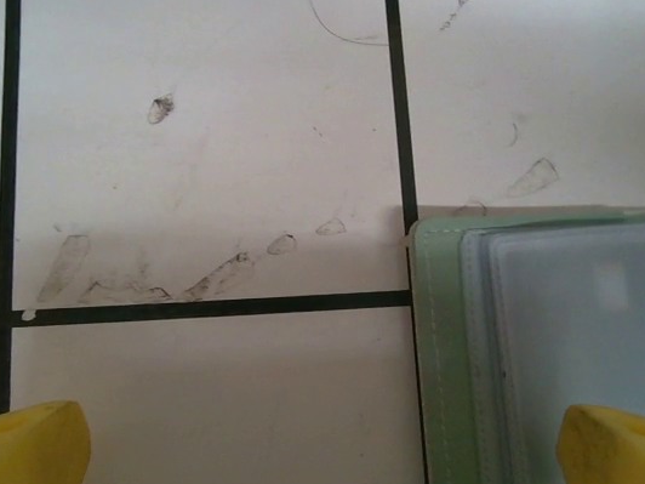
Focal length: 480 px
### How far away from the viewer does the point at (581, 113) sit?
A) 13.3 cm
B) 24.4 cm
A

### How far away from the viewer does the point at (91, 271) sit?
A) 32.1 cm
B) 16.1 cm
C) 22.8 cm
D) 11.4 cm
D

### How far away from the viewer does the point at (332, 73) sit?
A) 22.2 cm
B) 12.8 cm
B

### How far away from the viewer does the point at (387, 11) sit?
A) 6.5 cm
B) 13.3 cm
B

